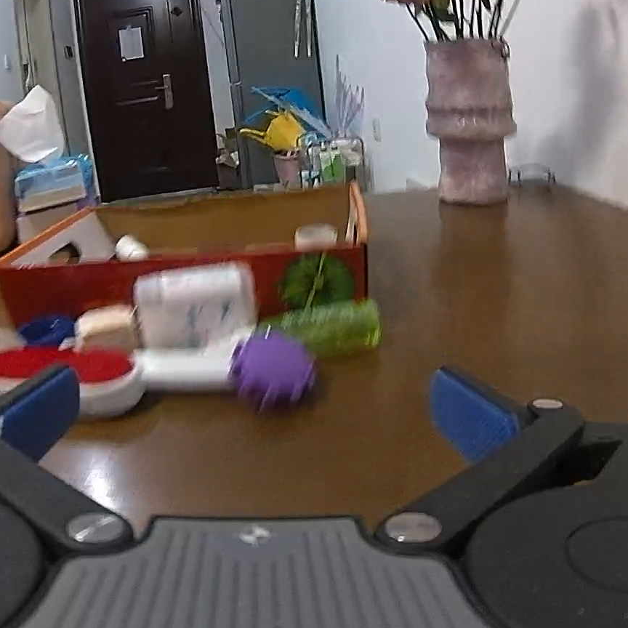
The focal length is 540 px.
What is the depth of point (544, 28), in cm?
77.4
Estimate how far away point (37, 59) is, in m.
3.863
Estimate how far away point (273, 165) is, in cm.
326.9
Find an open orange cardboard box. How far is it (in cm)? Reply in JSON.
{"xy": [91, 284], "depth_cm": 43.4}
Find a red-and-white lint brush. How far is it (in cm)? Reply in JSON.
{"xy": [100, 368], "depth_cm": 33.7}
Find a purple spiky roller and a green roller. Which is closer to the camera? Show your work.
Purple spiky roller: at (274, 372), depth ≈ 31.4 cm
Green roller: at (328, 328), depth ≈ 36.7 cm
Comparison: 31.4 < 36.7
Closer to the camera: purple spiky roller
